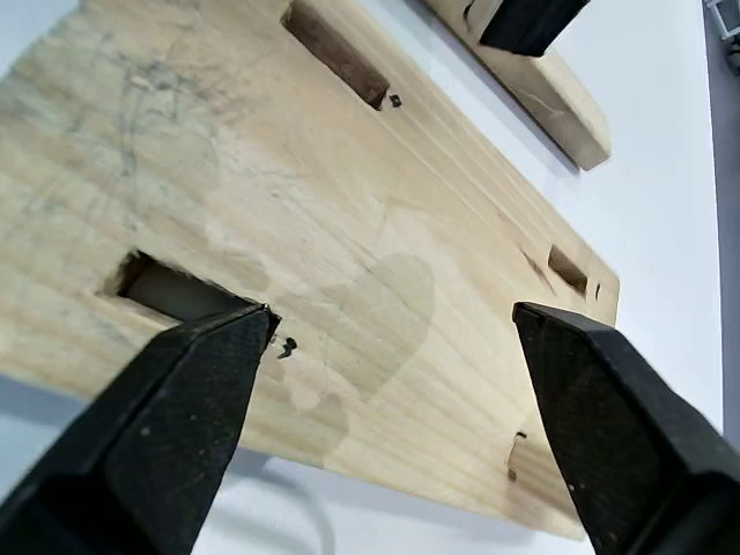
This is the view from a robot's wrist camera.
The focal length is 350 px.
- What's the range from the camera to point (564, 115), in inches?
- 8.2 in
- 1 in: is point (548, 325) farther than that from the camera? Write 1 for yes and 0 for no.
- 1
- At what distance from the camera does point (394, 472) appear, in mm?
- 115 mm
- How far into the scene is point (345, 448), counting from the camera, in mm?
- 108 mm
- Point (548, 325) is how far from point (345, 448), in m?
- 0.069 m
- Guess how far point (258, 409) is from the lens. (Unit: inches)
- 3.8 in
